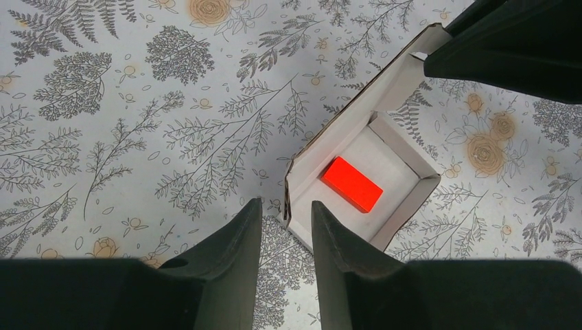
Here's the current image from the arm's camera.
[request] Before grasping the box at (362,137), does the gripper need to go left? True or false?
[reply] false
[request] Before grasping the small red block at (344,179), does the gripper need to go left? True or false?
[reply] false
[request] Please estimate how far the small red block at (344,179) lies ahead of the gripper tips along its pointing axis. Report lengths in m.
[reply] 0.075 meters
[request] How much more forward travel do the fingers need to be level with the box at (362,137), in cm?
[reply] 12.3 centimeters
